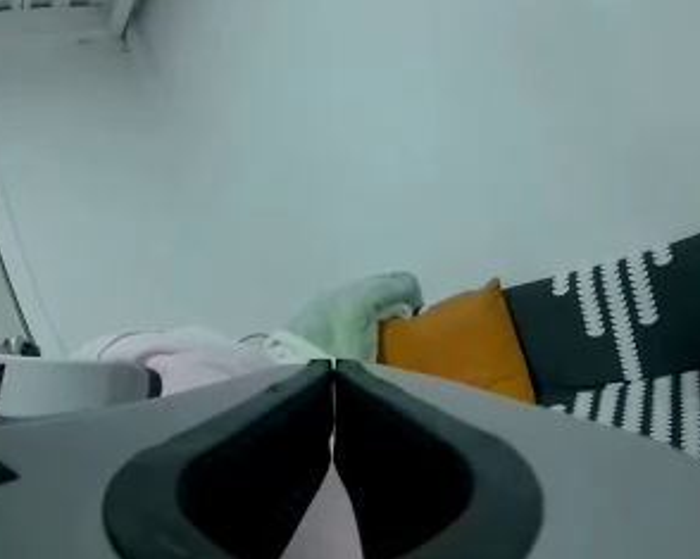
<question>So how far away from us is the spot at pixel <120, 198> in this picture?</question>
<answer>1.64 meters</answer>
<question>How much farther from the camera is the spot at pixel <305, 229> than the spot at pixel <434, 89>?</question>
<answer>0.52 meters</answer>
<question>Need the farther of the spot at pixel <84, 51> and the spot at pixel <603, 70> from the camera.</question>
<answer>the spot at pixel <84, 51></answer>
